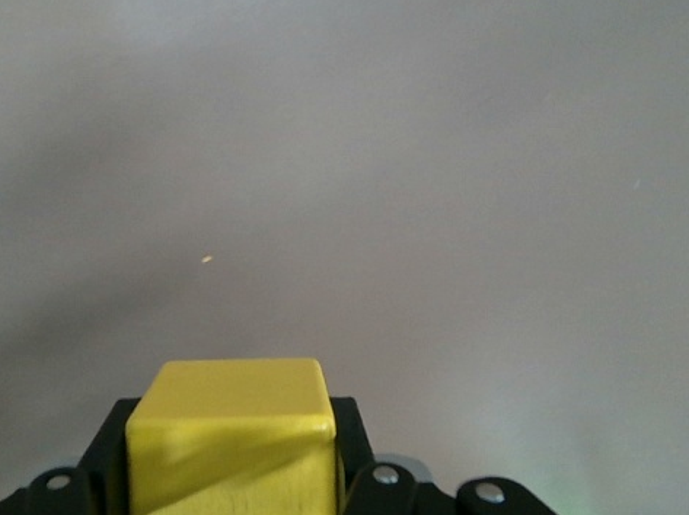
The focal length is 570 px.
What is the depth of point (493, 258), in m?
0.497
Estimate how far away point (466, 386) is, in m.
0.540
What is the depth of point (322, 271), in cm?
47.6
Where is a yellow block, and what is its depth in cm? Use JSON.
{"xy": [229, 448], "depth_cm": 12.3}
